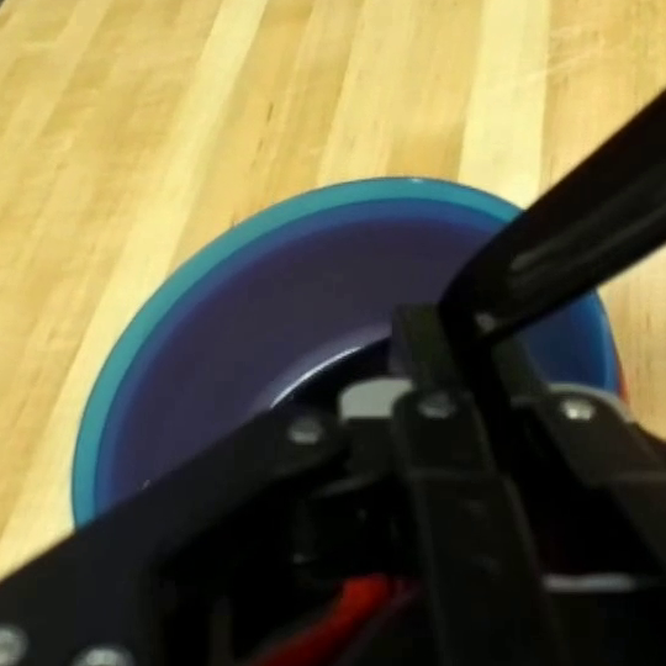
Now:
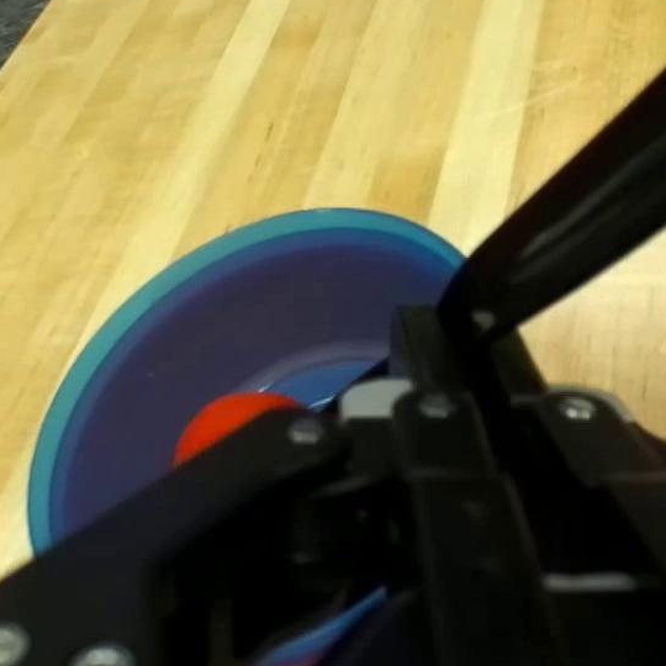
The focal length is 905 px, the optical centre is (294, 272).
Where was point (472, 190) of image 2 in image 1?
[500, 165]
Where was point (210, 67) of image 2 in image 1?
[196, 47]
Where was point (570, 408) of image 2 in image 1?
on the gripper
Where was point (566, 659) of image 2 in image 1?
on the gripper
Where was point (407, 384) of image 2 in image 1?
on the gripper
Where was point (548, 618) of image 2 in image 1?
on the gripper
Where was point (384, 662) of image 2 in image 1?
on the gripper
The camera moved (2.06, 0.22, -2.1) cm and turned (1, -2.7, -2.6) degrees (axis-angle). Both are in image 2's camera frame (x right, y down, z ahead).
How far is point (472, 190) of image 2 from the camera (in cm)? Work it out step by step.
In image 1: (500, 165)
Lens distortion: small
With the camera's turn undone = (500, 165) rotated by (-1, 2.7, 2.6) degrees = (549, 190)
Parallax in x = 549 - 472 = 77 px
Pixels from centre = 549 - 294 = 255 px
Depth = (focal length · move right - pixels from centre · move ahead) / parallax = (905 · 2.06 - 255 · (-2.1)) / 77 = (1864.3 - (-535.5)) / 77 = 2399.8 / 77 = 31.2 cm
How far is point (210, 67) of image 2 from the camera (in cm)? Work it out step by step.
In image 1: (196, 47)
Lens distortion: small
With the camera's turn undone = (196, 47) rotated by (-1, 2.7, 2.6) degrees = (249, 61)
Parallax in x = 249 - 210 = 39 px
Pixels from centre = 249 - 294 = -45 px
Depth = (focal length · move right - pixels from centre · move ahead) / parallax = (905 · 2.06 - (-45) · (-2.1)) / 39 = (1864.3 - 94.5) / 39 = 1769.8 / 39 = 45.4 cm
